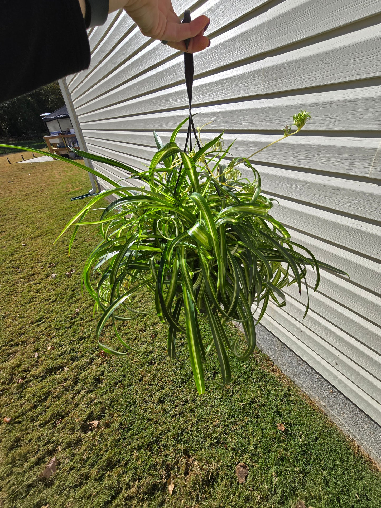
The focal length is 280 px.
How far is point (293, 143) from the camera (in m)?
0.537
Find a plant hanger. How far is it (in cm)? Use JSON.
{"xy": [189, 93], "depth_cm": 46.2}
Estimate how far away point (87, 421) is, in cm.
65.1
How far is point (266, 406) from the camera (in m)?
0.653
